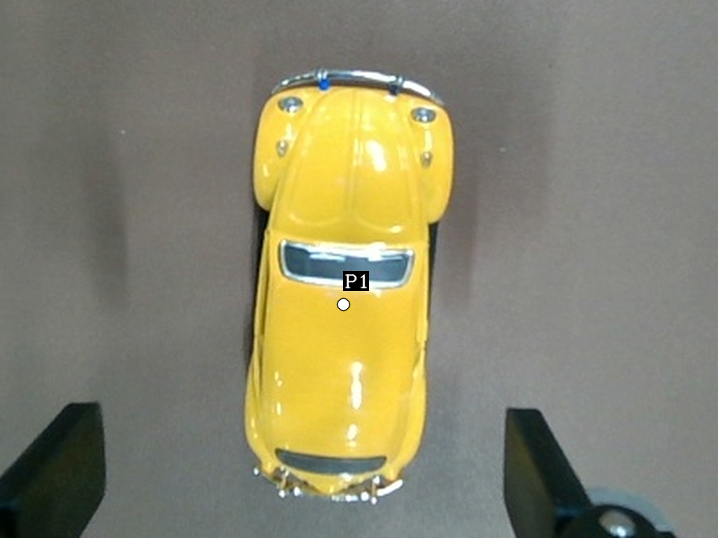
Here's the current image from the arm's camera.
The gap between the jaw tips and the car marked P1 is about 3 cm.
